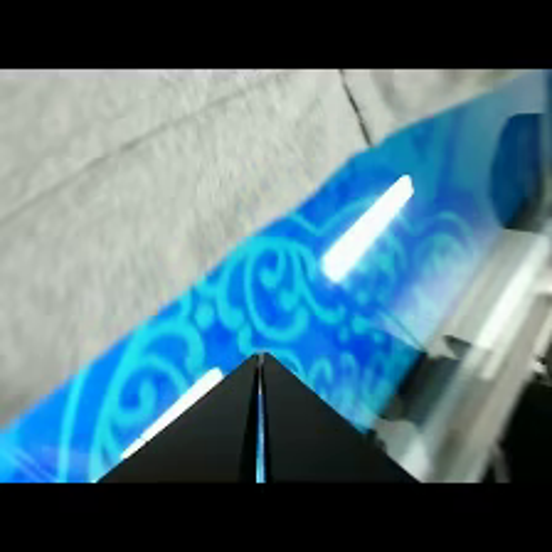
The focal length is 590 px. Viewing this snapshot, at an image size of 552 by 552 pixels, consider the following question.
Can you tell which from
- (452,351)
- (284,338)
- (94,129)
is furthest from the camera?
(452,351)

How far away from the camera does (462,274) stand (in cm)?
60.0

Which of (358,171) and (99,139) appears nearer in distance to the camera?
(99,139)

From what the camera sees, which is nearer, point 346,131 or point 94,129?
point 94,129

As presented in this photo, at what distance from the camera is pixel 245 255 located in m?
0.363

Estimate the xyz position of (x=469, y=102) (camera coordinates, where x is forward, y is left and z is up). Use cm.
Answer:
(54.8, -19.6, 17.0)

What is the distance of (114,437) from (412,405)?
0.311 meters

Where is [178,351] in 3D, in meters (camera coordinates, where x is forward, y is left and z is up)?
(0.334, 0.044, -0.037)

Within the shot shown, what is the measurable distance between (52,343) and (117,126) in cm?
10.7

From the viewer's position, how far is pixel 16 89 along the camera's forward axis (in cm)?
24.5

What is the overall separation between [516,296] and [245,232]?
42.5 centimetres

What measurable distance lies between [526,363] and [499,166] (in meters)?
0.222

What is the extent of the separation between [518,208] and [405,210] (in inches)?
10.04

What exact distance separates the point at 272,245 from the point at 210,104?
3.92 inches

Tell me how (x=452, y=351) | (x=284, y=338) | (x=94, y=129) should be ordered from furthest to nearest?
(x=452, y=351)
(x=284, y=338)
(x=94, y=129)

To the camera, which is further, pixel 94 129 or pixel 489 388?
pixel 489 388

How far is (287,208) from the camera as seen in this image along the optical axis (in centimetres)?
38.6

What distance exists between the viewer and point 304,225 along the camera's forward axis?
1.318ft

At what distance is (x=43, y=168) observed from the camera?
26.0cm

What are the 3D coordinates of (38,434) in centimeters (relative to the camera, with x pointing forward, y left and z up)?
(27.9, 10.3, -7.1)

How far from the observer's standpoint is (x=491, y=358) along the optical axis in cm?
62.7

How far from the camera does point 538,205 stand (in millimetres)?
704

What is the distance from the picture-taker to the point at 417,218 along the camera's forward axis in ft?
1.684
